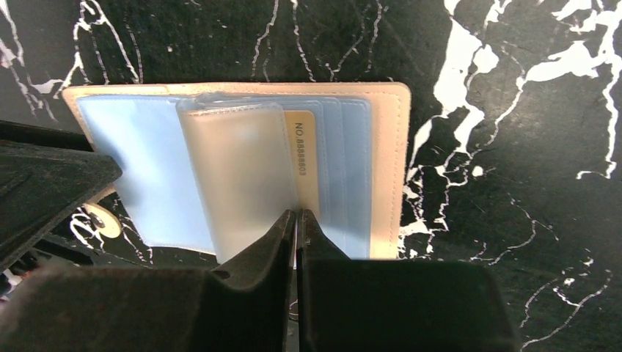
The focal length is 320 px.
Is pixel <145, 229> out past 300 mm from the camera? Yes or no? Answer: No
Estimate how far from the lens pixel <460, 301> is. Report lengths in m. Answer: 0.031
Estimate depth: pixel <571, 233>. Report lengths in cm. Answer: 13.1
